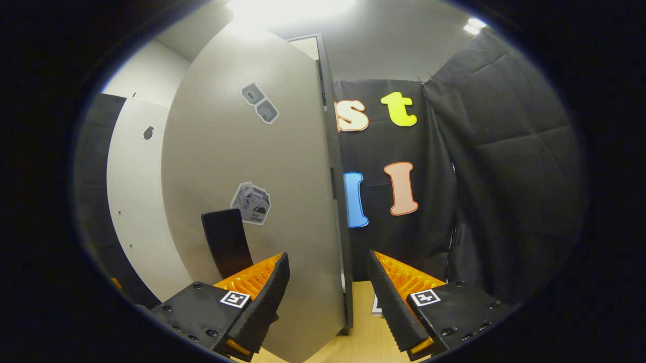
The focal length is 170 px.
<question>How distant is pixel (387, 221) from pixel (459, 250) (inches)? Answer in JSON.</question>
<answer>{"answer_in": 18.4}</answer>
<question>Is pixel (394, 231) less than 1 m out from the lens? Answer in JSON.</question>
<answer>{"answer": true}</answer>
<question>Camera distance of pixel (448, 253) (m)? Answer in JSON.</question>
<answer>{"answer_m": 0.648}</answer>
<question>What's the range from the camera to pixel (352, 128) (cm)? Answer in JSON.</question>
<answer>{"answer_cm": 77.3}</answer>
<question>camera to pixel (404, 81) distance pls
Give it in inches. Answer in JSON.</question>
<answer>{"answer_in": 30.3}</answer>
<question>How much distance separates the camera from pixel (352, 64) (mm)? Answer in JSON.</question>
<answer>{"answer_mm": 825}</answer>
